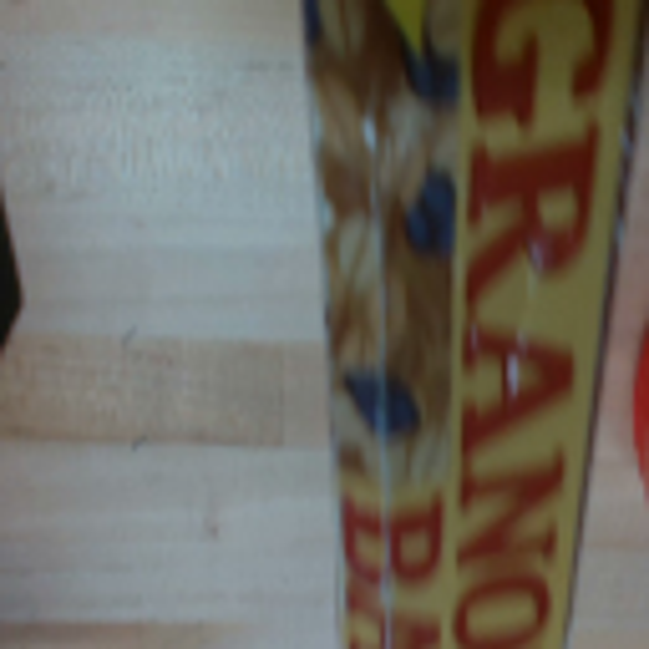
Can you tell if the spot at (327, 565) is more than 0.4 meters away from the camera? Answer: no
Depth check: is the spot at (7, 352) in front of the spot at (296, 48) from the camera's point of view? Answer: no
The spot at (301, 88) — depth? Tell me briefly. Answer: The distance from the camera to the spot at (301, 88) is 0.185 meters.
